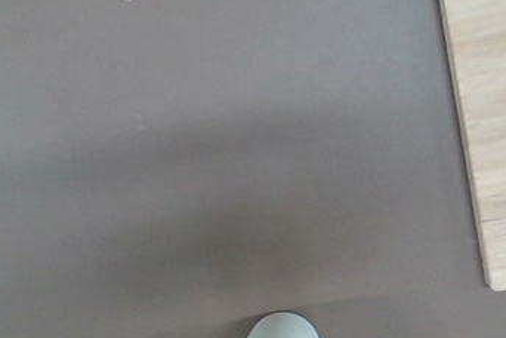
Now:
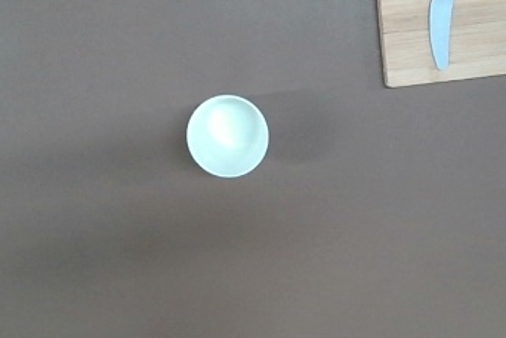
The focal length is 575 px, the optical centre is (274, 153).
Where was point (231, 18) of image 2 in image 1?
[273, 211]
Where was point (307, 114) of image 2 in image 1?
[382, 329]
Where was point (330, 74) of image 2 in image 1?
[411, 276]
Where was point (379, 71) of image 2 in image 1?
[478, 269]
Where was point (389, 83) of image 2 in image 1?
[494, 286]
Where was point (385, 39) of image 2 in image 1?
[484, 229]
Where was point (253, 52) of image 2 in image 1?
[305, 253]
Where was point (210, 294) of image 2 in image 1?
out of view
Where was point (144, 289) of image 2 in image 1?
out of view
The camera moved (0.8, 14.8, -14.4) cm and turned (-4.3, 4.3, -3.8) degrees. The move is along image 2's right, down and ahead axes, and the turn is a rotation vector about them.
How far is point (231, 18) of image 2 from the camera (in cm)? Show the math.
Same point in image 1: (273, 211)
Lens distortion: small
Corrected for the turn = (273, 211) rotated by (4.3, -4.3, 3.8) degrees = (227, 166)
Disparity in y = 166 − 18 = 148 px
Pixels from centre = 166 − 153 = 13 px
Depth = (focal length × move down − pixels from centre × move ahead) ÷ disparity = (575 × 14.8 − 13 × (-14.4)) ÷ 148 = (8510 − (-187.2)) ÷ 148 = 8697.2 ÷ 148 = 58.8 cm
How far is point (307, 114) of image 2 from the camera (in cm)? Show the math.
Same point in image 1: (382, 329)
Lens distortion: small
Corrected for the turn = (382, 329) rotated by (4.3, -4.3, 3.8) degrees = (326, 286)
Disparity in y = 286 − 114 = 172 px
Pixels from centre = 286 − 153 = 133 px
Depth = (focal length × move down − pixels from centre × move ahead) ÷ disparity = (575 × 14.8 − 133 × (-14.4)) ÷ 172 = (8510 − (-1915.2)) ÷ 172 = 10425.2 ÷ 172 = 60.6 cm
